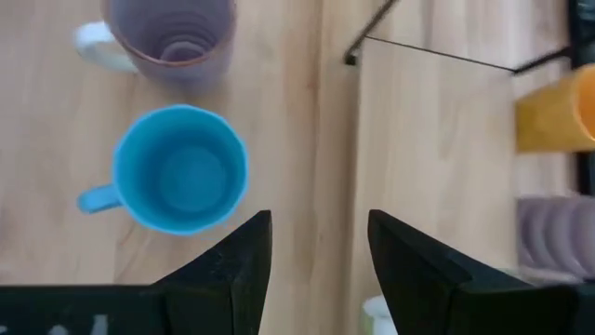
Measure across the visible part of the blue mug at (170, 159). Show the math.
True size: about 8.6 cm
Endpoints: (153, 228), (185, 105)
Size in pixels = sqrt((185 - 153)^2 + (228 - 105)^2) = 127 px
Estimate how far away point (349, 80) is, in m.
0.35
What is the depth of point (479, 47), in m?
0.40
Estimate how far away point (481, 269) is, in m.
0.06
